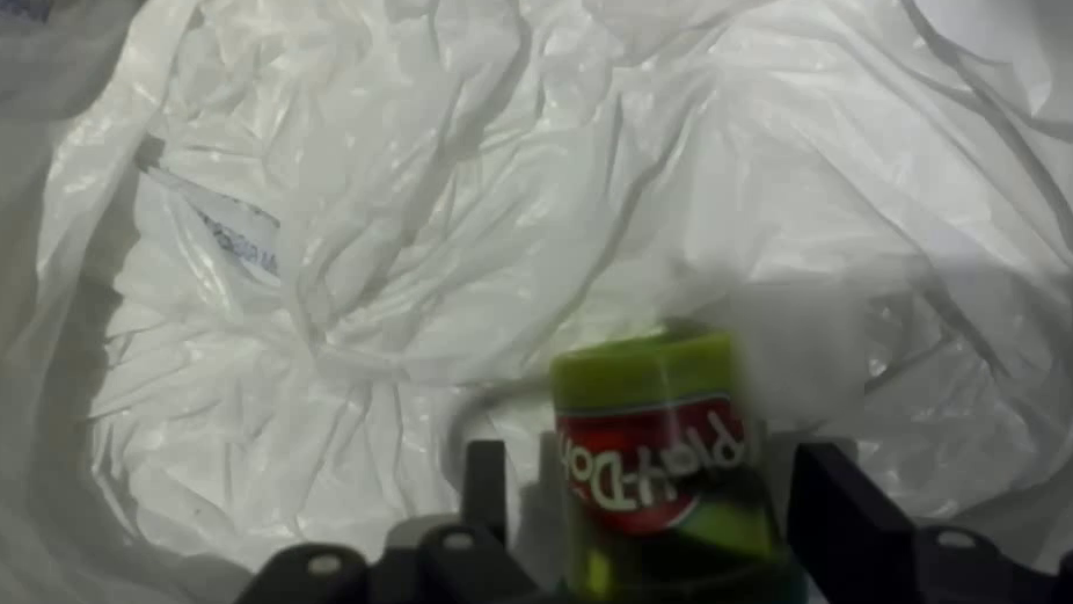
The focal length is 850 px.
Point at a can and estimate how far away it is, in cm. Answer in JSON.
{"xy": [662, 473], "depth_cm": 15.3}
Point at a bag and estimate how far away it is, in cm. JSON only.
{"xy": [355, 218], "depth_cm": 18.9}
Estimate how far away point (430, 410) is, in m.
0.20
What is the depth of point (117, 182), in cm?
19.9
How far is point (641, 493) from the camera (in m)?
0.15
